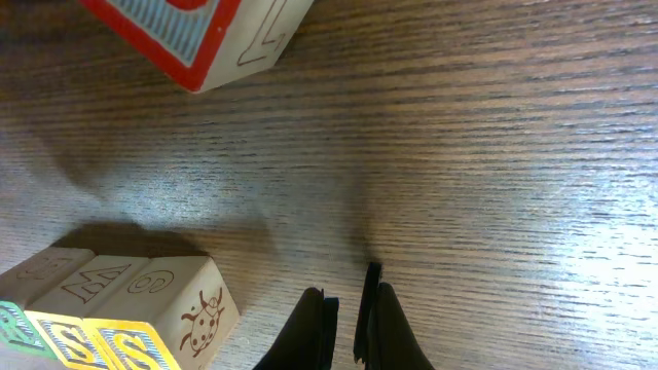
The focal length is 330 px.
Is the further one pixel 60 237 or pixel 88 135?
pixel 60 237

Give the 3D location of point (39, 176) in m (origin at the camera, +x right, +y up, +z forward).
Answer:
(-0.111, 0.003, 0.128)

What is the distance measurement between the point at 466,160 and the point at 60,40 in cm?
11.8

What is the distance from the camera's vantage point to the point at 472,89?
71 mm

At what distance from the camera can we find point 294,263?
109 mm

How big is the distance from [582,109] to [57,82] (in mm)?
143

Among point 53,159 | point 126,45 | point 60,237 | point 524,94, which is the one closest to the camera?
point 524,94

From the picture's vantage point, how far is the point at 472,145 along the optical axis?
7.6 centimetres

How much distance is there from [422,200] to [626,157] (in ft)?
0.140

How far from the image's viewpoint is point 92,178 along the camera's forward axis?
11.9cm

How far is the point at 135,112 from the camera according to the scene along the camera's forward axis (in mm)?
100

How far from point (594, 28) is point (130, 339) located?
14.0 centimetres

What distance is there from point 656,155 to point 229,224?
109mm

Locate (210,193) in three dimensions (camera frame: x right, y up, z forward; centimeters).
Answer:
(-3.7, -0.3, 10.6)

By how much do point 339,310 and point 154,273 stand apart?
6.7cm

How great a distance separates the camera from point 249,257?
114mm

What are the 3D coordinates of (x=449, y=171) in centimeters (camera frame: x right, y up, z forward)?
(3.0, 0.3, 8.1)

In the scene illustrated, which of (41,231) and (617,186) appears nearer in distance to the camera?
(617,186)

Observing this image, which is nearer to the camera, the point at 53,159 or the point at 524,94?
the point at 524,94

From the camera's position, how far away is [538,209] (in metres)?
0.078

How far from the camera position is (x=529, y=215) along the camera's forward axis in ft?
0.261

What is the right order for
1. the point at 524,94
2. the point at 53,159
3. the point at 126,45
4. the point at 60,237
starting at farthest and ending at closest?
the point at 60,237 > the point at 53,159 > the point at 126,45 > the point at 524,94

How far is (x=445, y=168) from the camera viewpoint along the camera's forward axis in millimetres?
81
